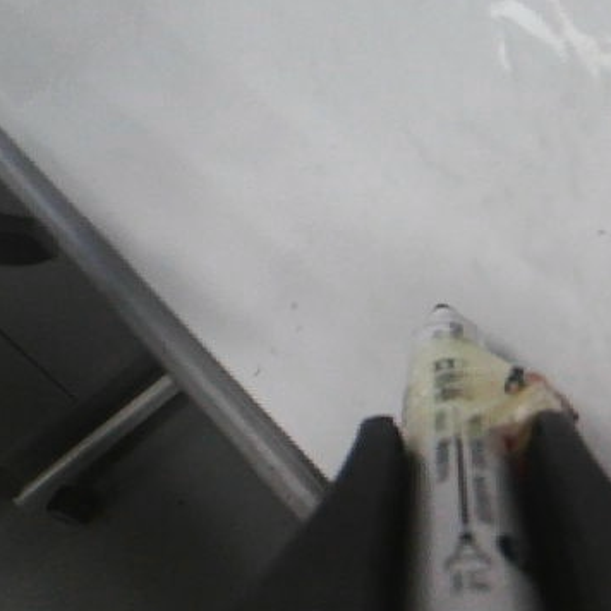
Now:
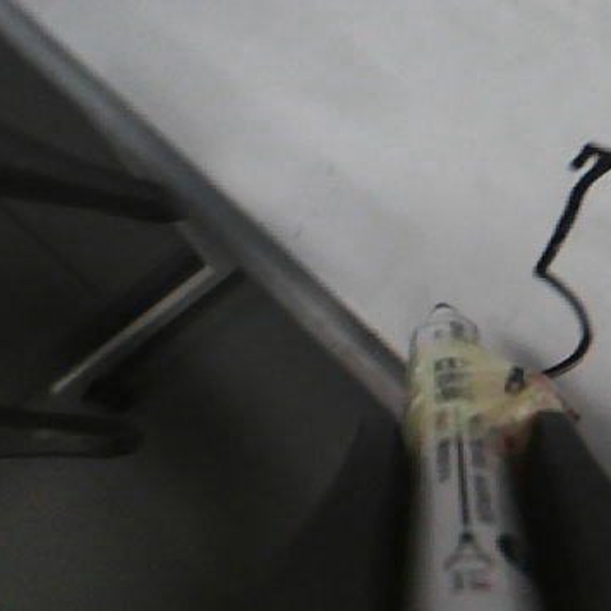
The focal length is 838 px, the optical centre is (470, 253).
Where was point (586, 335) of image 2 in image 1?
hidden
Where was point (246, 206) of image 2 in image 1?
[205, 335]
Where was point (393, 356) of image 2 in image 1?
hidden
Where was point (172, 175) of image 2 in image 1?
[131, 299]
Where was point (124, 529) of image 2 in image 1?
out of view
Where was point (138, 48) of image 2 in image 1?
[104, 169]
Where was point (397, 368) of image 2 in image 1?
hidden
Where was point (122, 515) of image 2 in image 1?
out of view
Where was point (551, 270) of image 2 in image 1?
hidden
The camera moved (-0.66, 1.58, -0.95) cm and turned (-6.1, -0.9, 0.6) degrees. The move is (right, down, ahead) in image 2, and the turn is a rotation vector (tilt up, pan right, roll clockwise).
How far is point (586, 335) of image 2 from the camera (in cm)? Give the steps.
In image 1: hidden, so can't triangulate
Depth: about 24.0 cm
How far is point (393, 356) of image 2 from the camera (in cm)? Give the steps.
In image 1: hidden, so can't triangulate
Depth: about 29.0 cm
